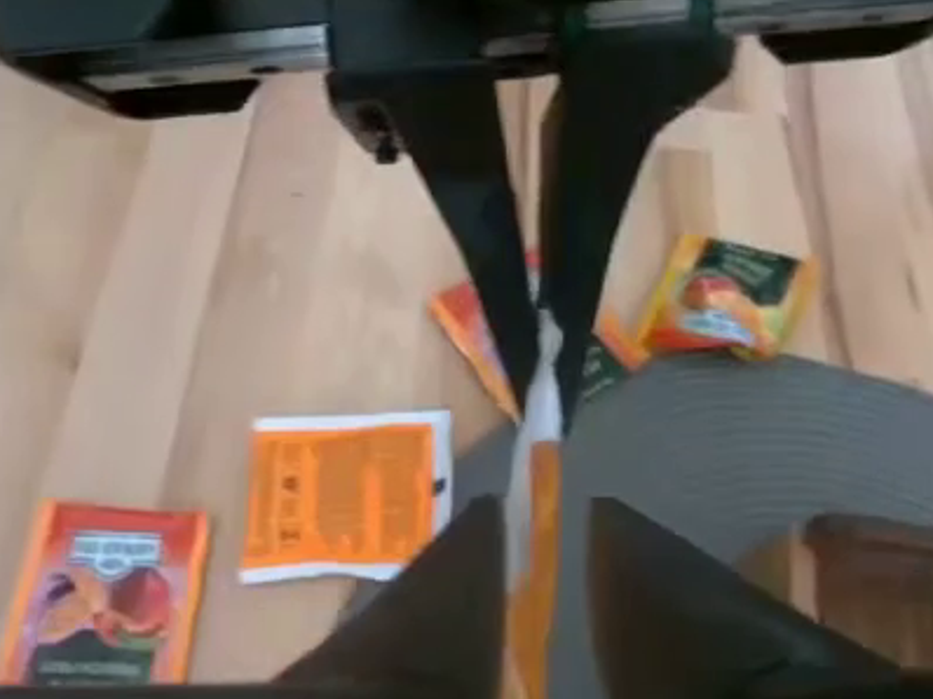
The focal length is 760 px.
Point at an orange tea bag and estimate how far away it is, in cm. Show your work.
Position in the image: (116, 559)
Edges: (18, 590), (195, 606)
Size in pixels = sqrt((195 - 18)^2 + (606 - 590)^2) = 178 px
Actual size: about 6.4 cm
Depth = focal length * actual size / size in pixels = 760 * 6.4 / 178 = 27.3 cm
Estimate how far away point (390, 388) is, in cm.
31.3
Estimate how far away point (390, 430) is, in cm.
30.0
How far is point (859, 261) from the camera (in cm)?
35.8
